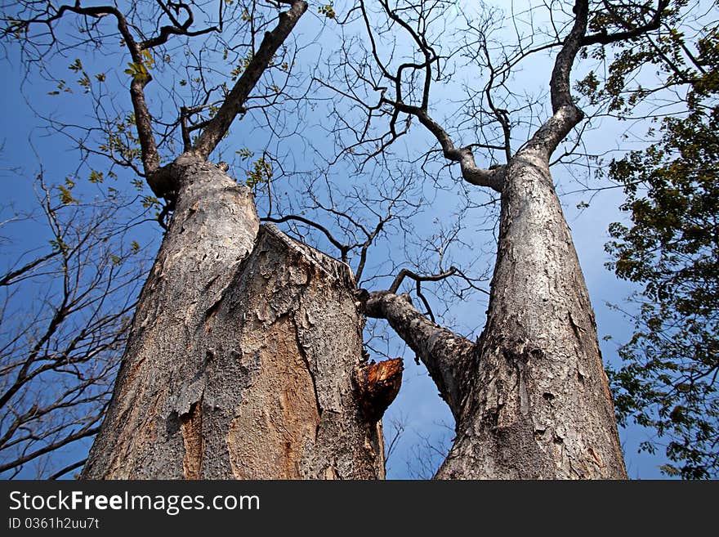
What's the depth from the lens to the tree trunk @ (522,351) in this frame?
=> 4.34 meters
